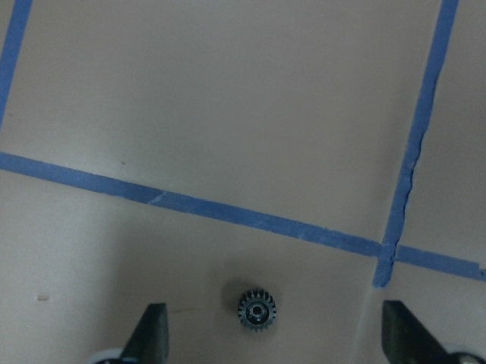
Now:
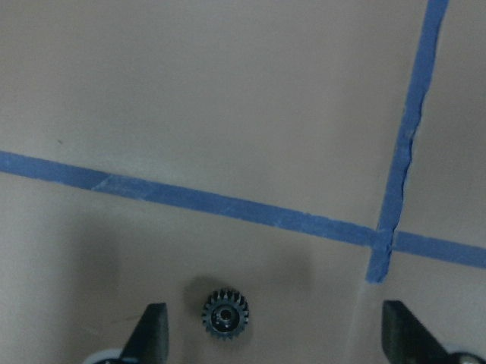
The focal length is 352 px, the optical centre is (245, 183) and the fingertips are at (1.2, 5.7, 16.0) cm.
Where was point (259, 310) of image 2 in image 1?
[283, 307]
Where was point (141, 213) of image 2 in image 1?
[188, 224]
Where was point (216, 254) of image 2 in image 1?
[249, 260]
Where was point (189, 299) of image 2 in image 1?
[226, 296]
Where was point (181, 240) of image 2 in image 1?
[221, 247]
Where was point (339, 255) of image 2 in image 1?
[350, 263]
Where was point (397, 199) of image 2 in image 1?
[399, 219]
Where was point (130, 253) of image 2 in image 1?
[177, 257]
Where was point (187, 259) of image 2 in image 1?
[226, 264]
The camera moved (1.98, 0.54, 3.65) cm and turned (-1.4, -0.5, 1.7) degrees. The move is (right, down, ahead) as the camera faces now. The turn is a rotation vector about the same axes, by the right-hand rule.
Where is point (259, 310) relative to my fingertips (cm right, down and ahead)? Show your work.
Match in image 1: (283, 307)
Lens distortion: small
Corrected for the turn = (283, 307) rotated by (1.4, 0.5, -1.7) degrees = (289, 296)
Shift in x = 289 - 259 = 30 px
Pixels from centre = 289 - 245 = 44 px
Depth = (focal length * move right - pixels from centre * move ahead) / shift = (352 * 1.98 - 44 * 3.65) / 30 = (696.96 - 160.6) / 30 = 536.36 / 30 = 17.9 cm
Right of the camera = (x - centre x) * depth / focal length = (259 - 245) * 17.9 / 352 = 0.7 cm
Down from the camera = (y - centre y) * depth / focal length = (310 - 183) * 17.9 / 352 = 6.5 cm
From the fingertips = (right, down, depth) - fingertips = (0.7, 6.5, 17.9) - (1.2, 5.7, 16.0) = (-0.5, 0.8, 1.9) cm
Would the fingertips close on that exact spot? no
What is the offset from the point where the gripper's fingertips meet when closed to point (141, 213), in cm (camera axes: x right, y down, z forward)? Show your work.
Match in image 1: (188, 224)
Lens distortion: small
Corrected for the turn = (188, 224) rotated by (1.4, 0.5, -1.7) degrees = (192, 217)
Shift in x = 192 - 141 = 51 px
Pixels from centre = 192 - 245 = -53 px
Depth = (focal length * move right - pixels from centre * move ahead) / shift = (352 * 1.98 - (-53) * 3.65) / 51 = (696.96 - (-193.45)) / 51 = 890.41 / 51 = 17.5 cm
Right of the camera = (x - centre x) * depth / focal length = (141 - 245) * 17.5 / 352 = -5.2 cm
Down from the camera = (y - centre y) * depth / focal length = (213 - 183) * 17.5 / 352 = 1.5 cm
From the fingertips = (right, down, depth) - fingertips = (-5.2, 1.5, 17.5) - (1.2, 5.7, 16.0) = (-6.4, -4.2, 1.5) cm
Would the fingertips close on that exact spot? no
